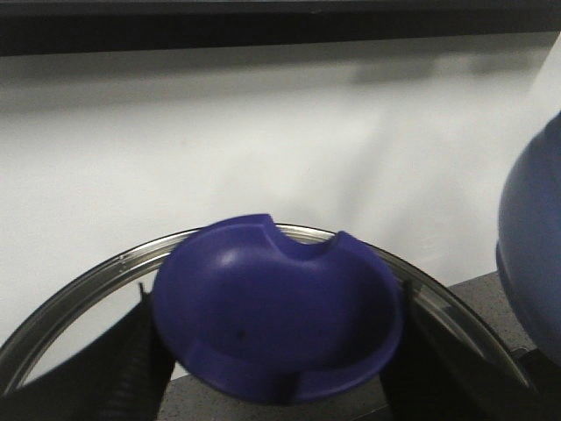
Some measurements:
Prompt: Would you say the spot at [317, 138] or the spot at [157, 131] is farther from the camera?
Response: spot at [317, 138]

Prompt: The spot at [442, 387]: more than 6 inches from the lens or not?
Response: No

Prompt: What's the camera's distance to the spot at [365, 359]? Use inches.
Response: 3.7

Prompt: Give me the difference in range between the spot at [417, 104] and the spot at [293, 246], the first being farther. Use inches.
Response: 9.7

